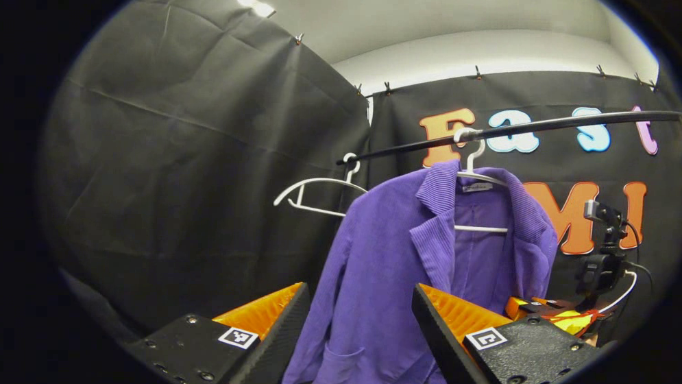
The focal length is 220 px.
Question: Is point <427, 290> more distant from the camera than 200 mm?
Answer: No

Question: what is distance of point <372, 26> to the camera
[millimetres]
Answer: Point <372, 26> sits about 1751 mm away.

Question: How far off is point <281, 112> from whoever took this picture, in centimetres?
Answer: About 76.5 cm from the camera.

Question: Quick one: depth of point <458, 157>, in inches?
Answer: Its depth is about 33.3 in.

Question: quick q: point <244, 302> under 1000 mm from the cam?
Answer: Yes

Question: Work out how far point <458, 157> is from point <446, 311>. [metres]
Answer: Around 0.912 m.

